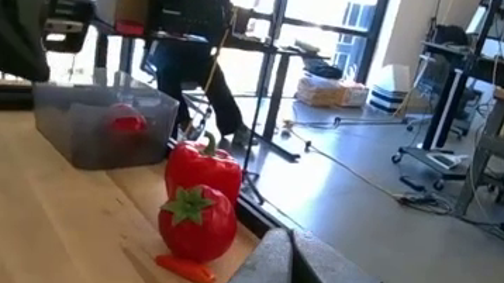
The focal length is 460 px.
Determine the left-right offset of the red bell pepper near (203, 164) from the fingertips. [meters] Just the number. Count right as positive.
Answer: -0.061
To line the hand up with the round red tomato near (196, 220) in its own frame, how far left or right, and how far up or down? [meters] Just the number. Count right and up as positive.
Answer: -0.060, -0.118
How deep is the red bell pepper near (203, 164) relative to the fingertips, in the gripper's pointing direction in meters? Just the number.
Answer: 0.324
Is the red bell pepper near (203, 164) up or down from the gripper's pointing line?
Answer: down
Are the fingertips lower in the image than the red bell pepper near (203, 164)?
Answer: yes
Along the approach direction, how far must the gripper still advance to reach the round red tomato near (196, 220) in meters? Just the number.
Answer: 0.248
